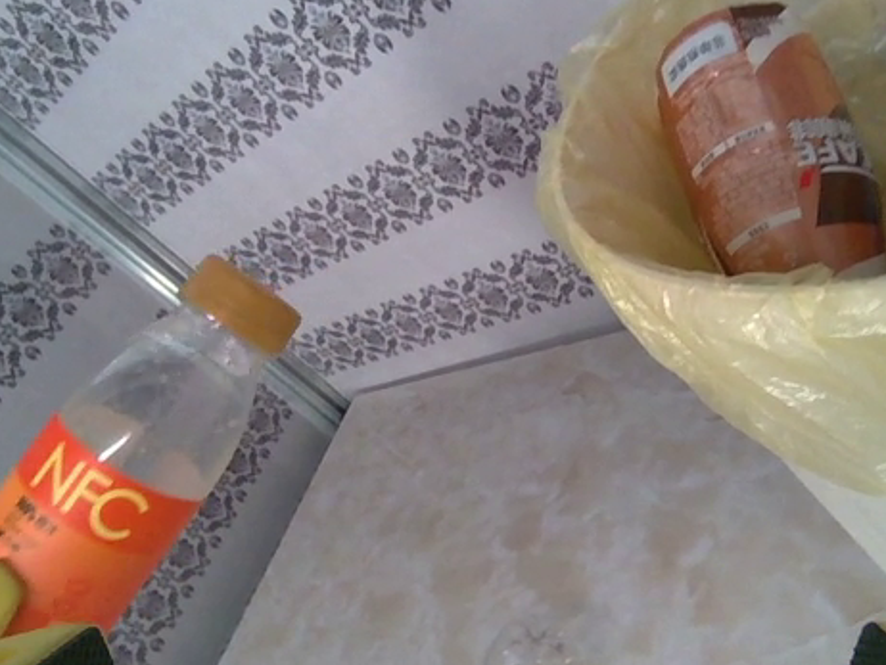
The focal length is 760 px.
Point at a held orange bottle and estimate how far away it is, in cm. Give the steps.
Pixel: (96, 503)
Endpoints: (21, 605), (258, 282)
Span in the image = √((258 − 21)² + (605 − 282)²) = 401 px
True span ≈ 12.7 cm
Distance from the camera = focal length × true span ÷ span in the image = 760 × 12.7 ÷ 401 = 24.1 cm
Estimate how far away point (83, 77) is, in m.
0.657
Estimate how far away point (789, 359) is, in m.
0.150
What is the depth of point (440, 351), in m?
0.812
